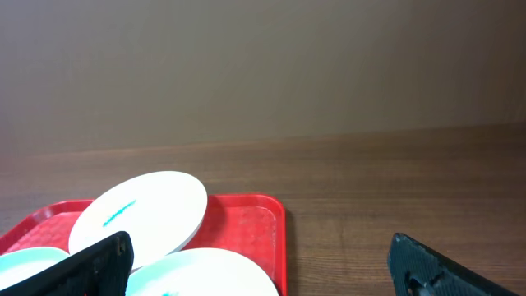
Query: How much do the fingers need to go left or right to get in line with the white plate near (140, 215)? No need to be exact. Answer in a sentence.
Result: Taken left-right from the claw, the white plate near (140, 215) is located 18 centimeters to the left.
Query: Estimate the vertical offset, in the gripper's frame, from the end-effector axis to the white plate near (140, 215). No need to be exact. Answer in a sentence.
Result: For the arm to point straight at the white plate near (140, 215), its up/down shift in the end effector's frame is 19 centimeters down.
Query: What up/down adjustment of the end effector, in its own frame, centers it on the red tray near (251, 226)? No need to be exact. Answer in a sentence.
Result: The gripper's vertical error to the red tray near (251, 226), expressed in its own frame, is 18 centimeters down.
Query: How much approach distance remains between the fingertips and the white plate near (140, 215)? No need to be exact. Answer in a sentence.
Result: The along-axis distance from the fingertips to the white plate near (140, 215) works out to 25 centimeters.
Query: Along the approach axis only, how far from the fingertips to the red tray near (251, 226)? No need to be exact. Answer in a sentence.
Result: The gripper's remaining advance to be level with the red tray near (251, 226) is 22 centimeters.
